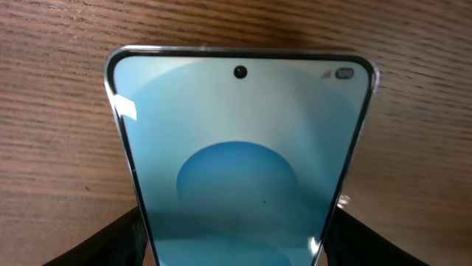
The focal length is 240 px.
Before approaching the phone, how far must I move horizontally and vertically to be lined up? I need it in centimeters. No need to be exact.
0 to the right, 5 up
Work out how far the phone is from the camera's viewpoint. I need it in centimeters. No need to be exact.
7
